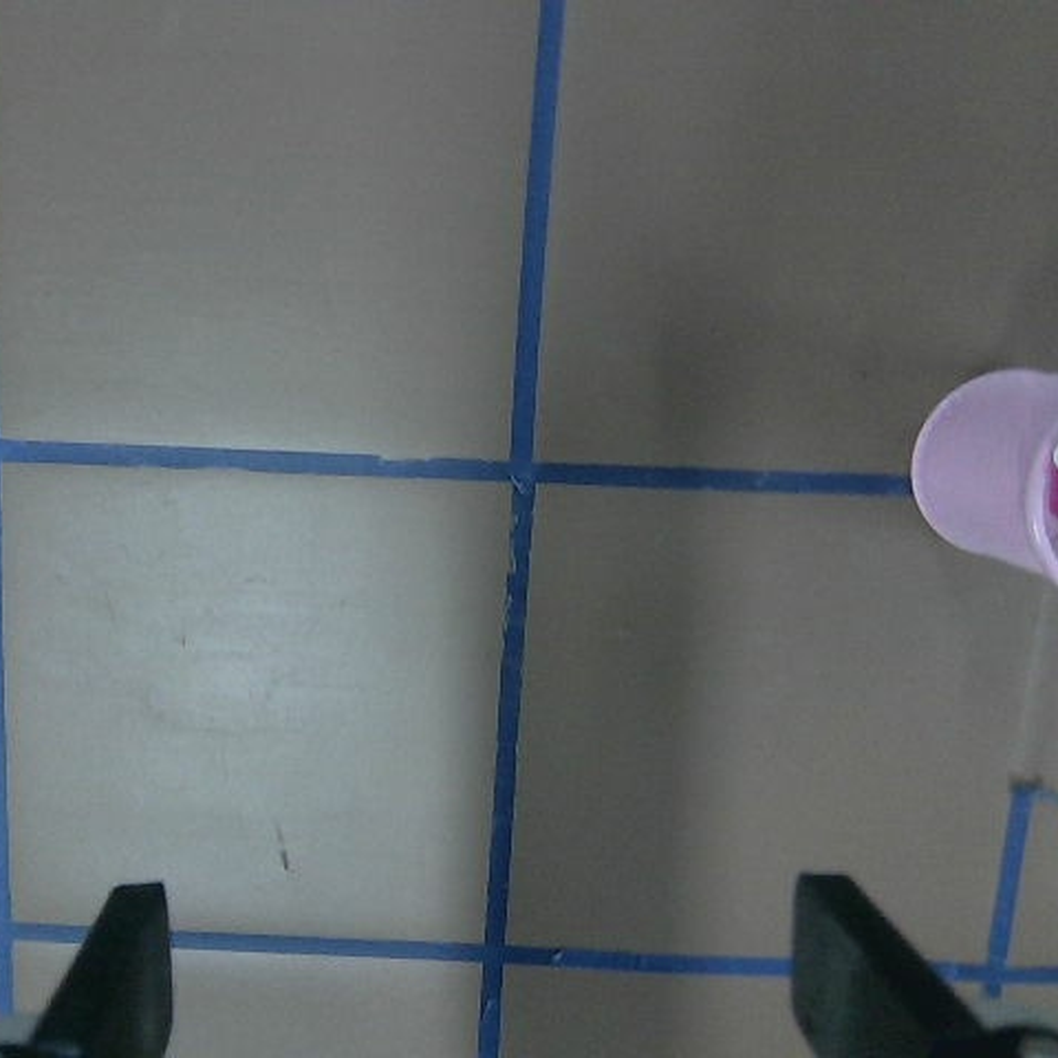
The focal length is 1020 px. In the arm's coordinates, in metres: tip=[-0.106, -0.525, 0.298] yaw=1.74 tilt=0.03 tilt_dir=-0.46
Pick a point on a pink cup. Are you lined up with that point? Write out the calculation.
Pink cup: pixel (979, 472)
Going straight down, the gripper lands at: (441, 565)
Offset right in the picture ≈ 0.206 m
Offset up in the picture ≈ 0.043 m
Picture right, in the arm's axes = (cos(yaw), sin(yaw)) = (cos(1.74), sin(1.74)) = (-0.168, 0.986)
Picture up, in the arm's axes = (-sin(yaw), cos(yaw)) = (-0.986, -0.168)
Move = offset right * picture right + offset up * picture up = 0.206 * (-0.168, 0.986) + 0.043 * (-0.986, -0.168) = (-0.077, 0.196) m
New position = tip + move = (-0.106, -0.525) + (-0.077, 0.196) = (-0.183, -0.329) m
Distance to move = sqrt((-0.077)^2 + 0.196^2) = 0.211 m
Lined up (within 0.02 m)? 0.211 >= 0.02, so no
